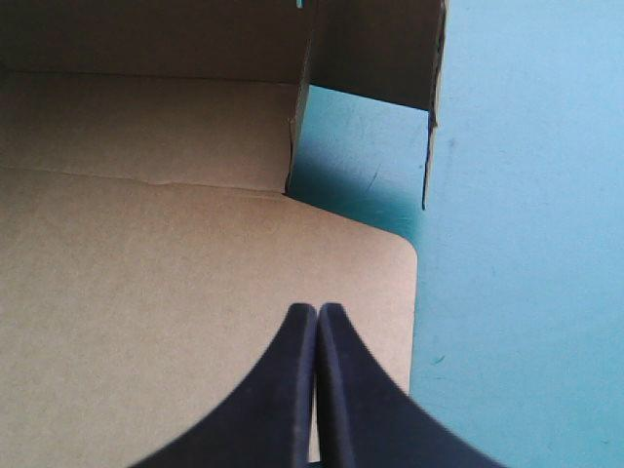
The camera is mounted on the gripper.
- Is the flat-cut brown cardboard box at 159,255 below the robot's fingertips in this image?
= no
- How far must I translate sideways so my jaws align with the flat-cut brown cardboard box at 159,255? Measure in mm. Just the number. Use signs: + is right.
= -107
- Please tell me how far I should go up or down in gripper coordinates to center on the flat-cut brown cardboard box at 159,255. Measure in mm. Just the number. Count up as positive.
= -75
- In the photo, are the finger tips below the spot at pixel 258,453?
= no
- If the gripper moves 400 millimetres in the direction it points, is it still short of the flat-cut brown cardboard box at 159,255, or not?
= no
